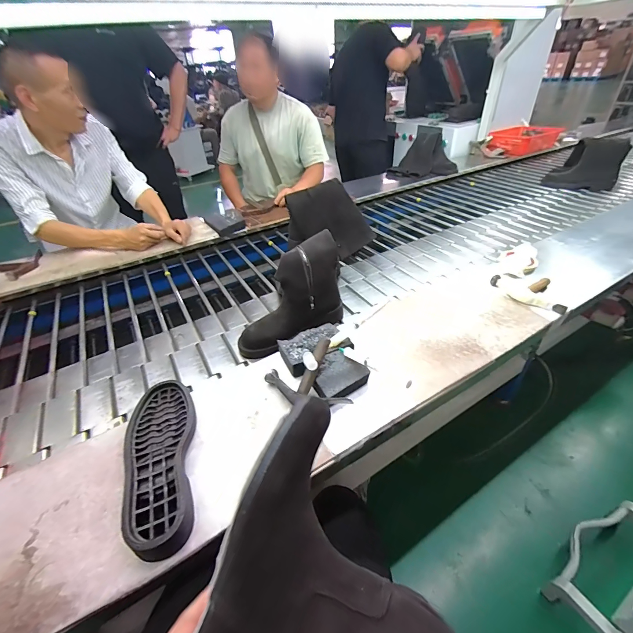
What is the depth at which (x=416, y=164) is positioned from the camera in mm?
1718

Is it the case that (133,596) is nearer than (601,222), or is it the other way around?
(133,596)

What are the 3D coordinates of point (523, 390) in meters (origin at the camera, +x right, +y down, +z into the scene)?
(0.856, 0.306, 1.351)

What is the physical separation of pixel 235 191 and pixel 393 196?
2.580 feet

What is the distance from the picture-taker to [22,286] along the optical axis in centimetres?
100.0

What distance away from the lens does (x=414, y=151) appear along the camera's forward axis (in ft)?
5.756

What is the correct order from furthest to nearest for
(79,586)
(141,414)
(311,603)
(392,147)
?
(392,147) → (141,414) → (79,586) → (311,603)

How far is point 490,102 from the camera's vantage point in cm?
186.3

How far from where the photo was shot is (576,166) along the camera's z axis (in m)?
1.517

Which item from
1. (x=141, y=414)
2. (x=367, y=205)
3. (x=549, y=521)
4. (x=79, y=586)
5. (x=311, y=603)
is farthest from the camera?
(x=367, y=205)

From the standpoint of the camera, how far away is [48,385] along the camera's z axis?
0.714 m

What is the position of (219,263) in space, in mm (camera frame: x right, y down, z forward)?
(-359, -196, 1207)

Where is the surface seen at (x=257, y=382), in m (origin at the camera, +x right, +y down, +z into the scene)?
(-0.114, 0.128, 0.628)

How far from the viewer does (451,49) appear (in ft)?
6.563

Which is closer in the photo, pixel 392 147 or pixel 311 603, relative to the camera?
pixel 311 603

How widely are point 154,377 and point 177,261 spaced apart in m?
0.554

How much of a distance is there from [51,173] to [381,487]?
152.1 cm

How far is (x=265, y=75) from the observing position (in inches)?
53.19

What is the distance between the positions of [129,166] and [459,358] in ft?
4.270

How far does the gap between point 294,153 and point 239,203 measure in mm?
361

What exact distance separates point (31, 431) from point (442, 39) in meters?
2.801

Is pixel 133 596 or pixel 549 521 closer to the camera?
pixel 133 596

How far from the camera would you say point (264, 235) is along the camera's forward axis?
1282 millimetres
